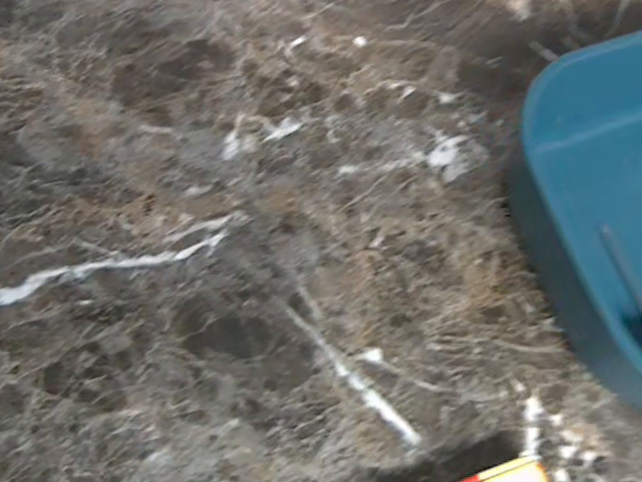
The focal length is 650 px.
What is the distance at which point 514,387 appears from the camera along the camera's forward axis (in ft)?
1.008

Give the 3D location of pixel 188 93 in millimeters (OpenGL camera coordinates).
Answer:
(-72, 77, -359)

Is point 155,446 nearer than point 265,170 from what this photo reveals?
Yes

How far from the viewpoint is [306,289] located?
322 mm

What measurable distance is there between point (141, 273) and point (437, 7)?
0.741 feet

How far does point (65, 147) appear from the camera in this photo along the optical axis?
1.134 ft

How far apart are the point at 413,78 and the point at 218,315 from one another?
16.6 cm

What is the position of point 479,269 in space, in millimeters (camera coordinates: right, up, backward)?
(82, -12, -328)

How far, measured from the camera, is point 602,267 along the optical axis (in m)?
0.326

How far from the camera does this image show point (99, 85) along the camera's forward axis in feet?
1.180

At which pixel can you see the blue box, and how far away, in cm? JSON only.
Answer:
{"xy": [538, 231], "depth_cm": 29.4}

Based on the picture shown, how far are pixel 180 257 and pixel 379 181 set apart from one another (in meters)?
0.108

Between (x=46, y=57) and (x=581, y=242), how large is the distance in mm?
305

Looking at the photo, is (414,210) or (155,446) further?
(414,210)

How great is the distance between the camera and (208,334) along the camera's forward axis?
1.026 feet

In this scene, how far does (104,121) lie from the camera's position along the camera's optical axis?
0.351m

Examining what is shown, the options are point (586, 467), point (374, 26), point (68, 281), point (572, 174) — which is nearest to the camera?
point (586, 467)

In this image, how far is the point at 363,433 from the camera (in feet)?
0.980
